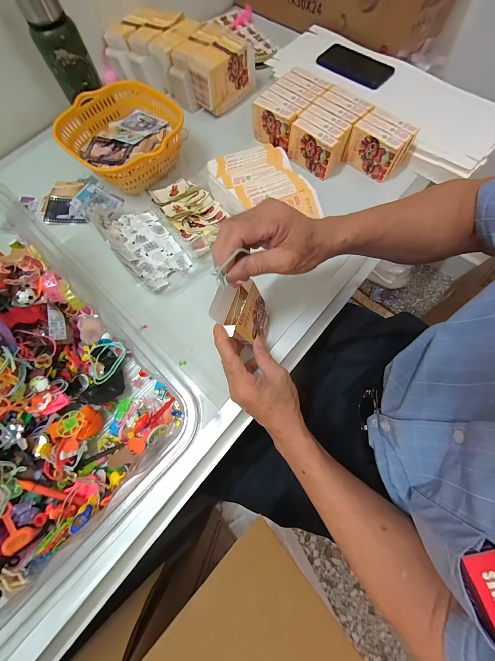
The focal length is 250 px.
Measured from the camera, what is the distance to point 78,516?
0.292m

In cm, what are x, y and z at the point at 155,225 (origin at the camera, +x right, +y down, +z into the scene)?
(-16.8, -19.1, 45.9)

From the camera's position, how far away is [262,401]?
0.301 metres

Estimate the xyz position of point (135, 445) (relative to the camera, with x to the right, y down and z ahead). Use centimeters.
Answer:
(-14.3, 14.7, 32.3)

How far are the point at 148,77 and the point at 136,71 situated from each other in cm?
2.7

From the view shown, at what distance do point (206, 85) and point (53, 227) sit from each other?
0.412 metres

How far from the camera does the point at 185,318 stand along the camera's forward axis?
0.418 metres

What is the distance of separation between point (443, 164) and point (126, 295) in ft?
2.050

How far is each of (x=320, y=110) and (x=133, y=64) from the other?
434 millimetres

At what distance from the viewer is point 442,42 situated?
72.3 centimetres

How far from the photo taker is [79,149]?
0.480 meters

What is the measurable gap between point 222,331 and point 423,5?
97.0 cm

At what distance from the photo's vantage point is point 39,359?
1.109 feet

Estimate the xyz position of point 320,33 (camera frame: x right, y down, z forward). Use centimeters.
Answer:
(19.0, -77.3, 65.8)

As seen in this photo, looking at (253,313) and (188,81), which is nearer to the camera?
(253,313)

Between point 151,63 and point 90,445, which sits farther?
point 151,63

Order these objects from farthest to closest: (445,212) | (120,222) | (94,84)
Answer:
1. (94,84)
2. (120,222)
3. (445,212)

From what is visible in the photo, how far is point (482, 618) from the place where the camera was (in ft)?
0.532

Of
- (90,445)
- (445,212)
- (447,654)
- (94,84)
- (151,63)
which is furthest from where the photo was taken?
(151,63)

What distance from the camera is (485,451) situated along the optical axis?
0.621 feet

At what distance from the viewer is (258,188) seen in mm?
454

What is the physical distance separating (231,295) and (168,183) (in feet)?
1.023

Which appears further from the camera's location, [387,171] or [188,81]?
[188,81]
